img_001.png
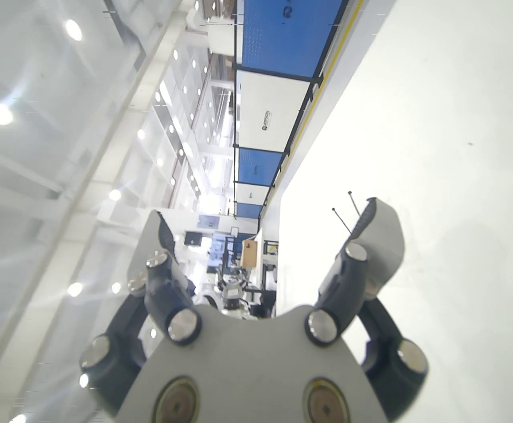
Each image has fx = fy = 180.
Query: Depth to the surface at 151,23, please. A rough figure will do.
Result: 3.5 meters.
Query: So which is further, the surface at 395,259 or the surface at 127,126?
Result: The surface at 127,126.
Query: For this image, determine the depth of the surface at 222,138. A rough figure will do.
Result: 5.3 meters.
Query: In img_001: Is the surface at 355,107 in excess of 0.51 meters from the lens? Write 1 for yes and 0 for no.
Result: 0
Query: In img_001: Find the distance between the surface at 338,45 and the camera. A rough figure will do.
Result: 1.9 meters.
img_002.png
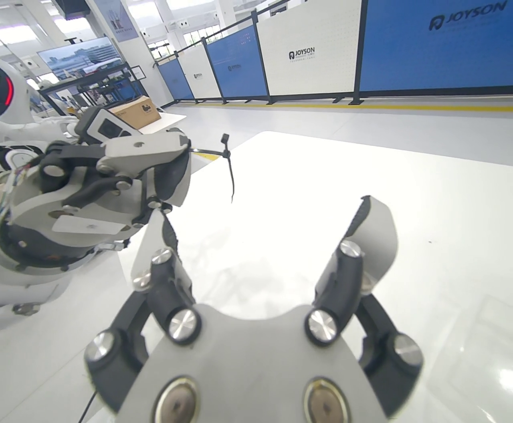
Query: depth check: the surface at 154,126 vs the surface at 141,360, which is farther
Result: The surface at 154,126.
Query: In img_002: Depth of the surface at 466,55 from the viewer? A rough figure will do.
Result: 1.4 meters.
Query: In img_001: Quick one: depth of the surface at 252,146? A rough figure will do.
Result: 3.3 meters.
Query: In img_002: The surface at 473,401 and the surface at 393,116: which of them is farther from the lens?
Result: The surface at 393,116.
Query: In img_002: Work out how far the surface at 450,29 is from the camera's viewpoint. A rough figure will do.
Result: 1.4 meters.
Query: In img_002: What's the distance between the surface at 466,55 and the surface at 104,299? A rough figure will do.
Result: 3.1 meters.
